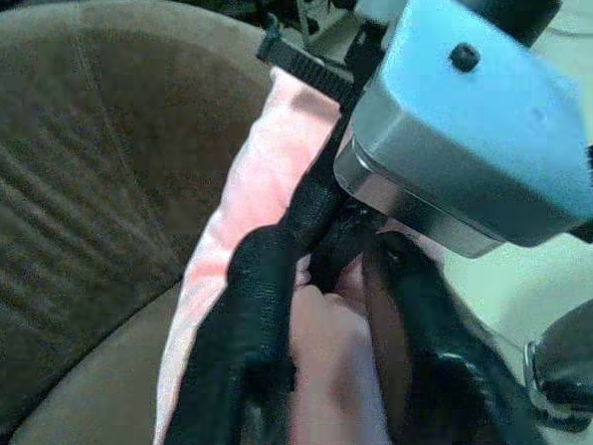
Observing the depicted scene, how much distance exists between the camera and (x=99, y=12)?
43.2 cm

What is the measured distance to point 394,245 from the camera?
0.092 metres

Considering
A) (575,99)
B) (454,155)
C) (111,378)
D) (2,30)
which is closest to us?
(454,155)

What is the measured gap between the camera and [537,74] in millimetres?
88

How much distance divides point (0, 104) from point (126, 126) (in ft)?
0.409

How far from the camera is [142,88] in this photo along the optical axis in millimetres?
430

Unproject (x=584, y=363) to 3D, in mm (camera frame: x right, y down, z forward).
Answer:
(293, 144, 411)

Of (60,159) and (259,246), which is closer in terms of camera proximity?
(259,246)

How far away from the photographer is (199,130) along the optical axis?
43.9 centimetres

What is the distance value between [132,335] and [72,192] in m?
0.214

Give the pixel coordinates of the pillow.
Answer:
[264,179]

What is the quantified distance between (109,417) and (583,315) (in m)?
0.545

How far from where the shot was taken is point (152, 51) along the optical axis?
42.2 centimetres

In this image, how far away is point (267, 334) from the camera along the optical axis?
6.3cm

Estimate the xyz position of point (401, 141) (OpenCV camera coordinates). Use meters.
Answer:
(0.018, -0.014, 0.070)

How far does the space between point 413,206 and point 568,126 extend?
0.035 meters

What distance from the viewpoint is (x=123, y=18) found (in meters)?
0.427

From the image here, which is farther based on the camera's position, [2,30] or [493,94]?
[2,30]
